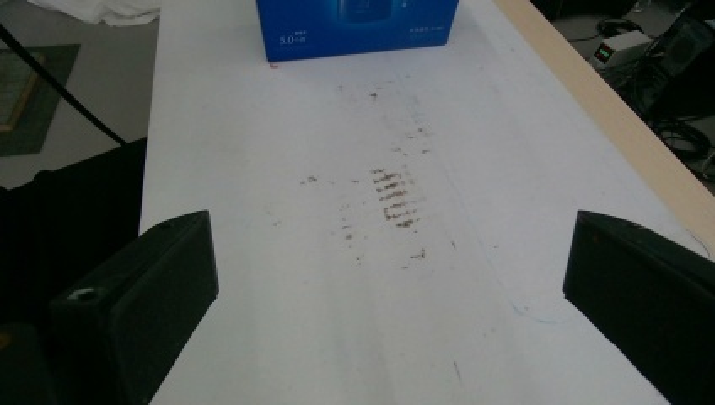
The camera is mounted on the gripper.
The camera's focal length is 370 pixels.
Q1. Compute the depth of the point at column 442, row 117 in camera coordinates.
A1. roughly 42.6 cm

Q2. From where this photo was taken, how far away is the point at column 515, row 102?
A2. roughly 44.6 cm

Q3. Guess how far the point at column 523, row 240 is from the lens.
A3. roughly 33.9 cm

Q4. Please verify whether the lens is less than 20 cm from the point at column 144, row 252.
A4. yep

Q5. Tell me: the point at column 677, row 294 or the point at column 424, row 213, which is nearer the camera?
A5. the point at column 677, row 294

